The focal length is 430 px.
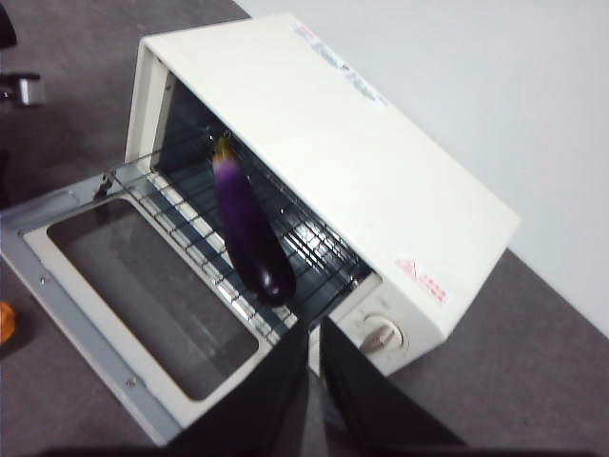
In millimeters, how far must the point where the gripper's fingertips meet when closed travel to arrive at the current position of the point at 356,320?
258

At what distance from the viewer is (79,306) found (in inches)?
14.87

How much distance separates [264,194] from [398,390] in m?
0.52

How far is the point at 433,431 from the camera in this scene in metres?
0.07

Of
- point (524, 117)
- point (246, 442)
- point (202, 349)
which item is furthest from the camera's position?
point (524, 117)

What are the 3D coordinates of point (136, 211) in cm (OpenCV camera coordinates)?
(-20.8, -1.8, 51.0)

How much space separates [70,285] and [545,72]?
651 millimetres

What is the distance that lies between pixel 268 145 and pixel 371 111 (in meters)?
0.15

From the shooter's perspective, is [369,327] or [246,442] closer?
[246,442]

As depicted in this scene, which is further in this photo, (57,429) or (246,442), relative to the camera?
(57,429)

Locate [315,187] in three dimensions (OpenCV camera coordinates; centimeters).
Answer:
(0.3, -3.3, 35.6)

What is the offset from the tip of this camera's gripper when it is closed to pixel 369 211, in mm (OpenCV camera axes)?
(48, -43, 242)

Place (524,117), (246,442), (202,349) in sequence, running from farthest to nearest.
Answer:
(524,117)
(202,349)
(246,442)

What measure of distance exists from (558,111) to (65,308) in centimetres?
66.5

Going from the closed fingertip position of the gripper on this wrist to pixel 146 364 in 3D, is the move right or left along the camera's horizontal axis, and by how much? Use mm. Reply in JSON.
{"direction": "left", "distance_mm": 147}

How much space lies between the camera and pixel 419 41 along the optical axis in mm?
700

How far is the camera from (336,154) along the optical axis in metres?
0.39

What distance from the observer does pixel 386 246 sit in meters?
0.35

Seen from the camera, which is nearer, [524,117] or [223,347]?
[223,347]

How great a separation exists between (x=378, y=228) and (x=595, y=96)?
443mm

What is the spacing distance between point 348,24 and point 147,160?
0.47 metres

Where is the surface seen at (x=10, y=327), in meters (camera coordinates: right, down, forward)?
(-0.256, 0.085, 0.366)

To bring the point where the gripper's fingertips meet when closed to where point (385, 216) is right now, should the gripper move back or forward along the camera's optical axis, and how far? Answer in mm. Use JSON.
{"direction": "forward", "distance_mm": 247}

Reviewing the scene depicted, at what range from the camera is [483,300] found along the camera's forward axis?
664mm

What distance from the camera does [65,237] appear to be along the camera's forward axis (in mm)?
444

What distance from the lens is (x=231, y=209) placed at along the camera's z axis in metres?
0.42

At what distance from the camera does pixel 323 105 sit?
1.419ft
